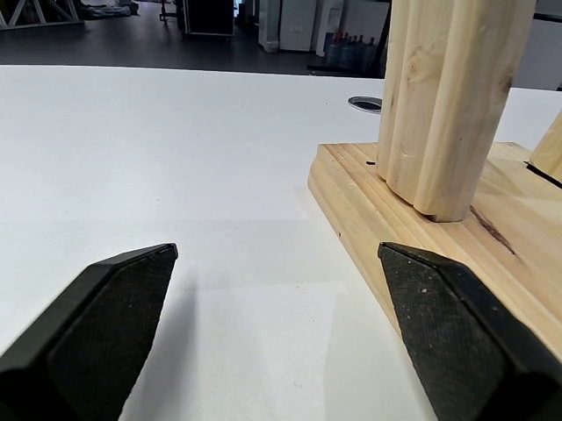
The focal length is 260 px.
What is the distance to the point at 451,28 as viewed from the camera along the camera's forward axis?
0.104 metres

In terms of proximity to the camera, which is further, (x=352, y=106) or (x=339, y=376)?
(x=352, y=106)

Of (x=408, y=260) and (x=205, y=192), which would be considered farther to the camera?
(x=205, y=192)

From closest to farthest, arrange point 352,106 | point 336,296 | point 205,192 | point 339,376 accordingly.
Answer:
point 339,376 → point 336,296 → point 205,192 → point 352,106

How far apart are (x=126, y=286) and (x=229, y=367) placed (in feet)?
0.162

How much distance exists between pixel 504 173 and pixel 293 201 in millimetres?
143

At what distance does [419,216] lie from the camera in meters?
0.128

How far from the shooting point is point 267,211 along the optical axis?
174mm

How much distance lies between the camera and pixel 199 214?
164 mm

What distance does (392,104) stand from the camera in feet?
0.424

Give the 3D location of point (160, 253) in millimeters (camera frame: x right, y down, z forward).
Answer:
(-41, 8, 90)

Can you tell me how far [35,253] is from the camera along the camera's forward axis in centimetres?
13.2

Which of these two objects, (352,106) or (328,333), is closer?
(328,333)

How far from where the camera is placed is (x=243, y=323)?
111mm

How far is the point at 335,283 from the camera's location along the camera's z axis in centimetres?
13.4

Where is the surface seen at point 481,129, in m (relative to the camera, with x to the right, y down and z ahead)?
(0.077, -0.038, 0.102)

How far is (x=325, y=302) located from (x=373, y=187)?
0.213 feet

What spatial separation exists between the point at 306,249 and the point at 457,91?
0.314 feet

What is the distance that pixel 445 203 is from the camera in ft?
0.397

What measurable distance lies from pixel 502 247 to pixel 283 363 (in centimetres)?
10.8

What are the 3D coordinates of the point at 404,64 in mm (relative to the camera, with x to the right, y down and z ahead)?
(60, -81, 131)

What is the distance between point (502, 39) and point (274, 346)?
14.4 cm

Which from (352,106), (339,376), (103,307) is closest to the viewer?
(103,307)
